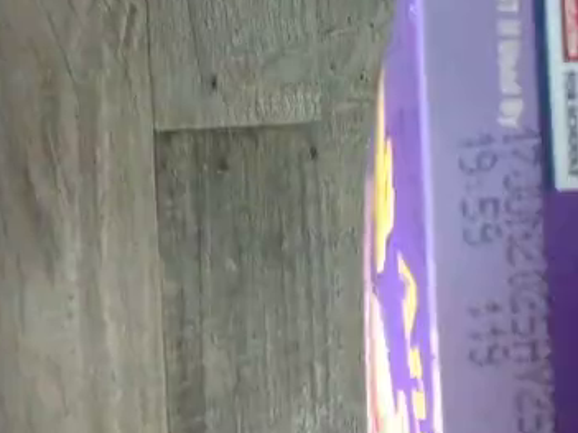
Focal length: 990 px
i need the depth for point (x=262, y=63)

Roughly 50.2 cm.

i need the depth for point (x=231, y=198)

Roughly 50.2 cm.

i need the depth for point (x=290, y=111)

Roughly 50.1 cm.

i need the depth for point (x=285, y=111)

Roughly 50.1 cm.

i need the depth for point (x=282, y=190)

Roughly 50.2 cm.

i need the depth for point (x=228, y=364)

Roughly 50.2 cm.

